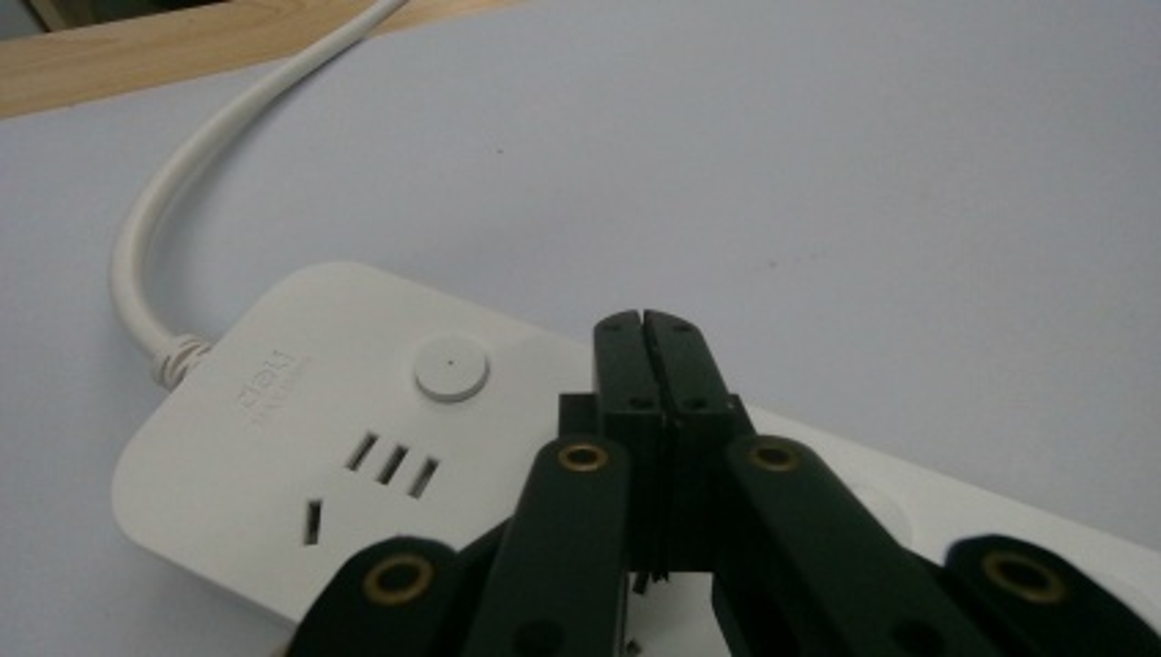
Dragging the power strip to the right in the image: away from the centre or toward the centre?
Toward the centre.

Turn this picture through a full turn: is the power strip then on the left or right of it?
Left.

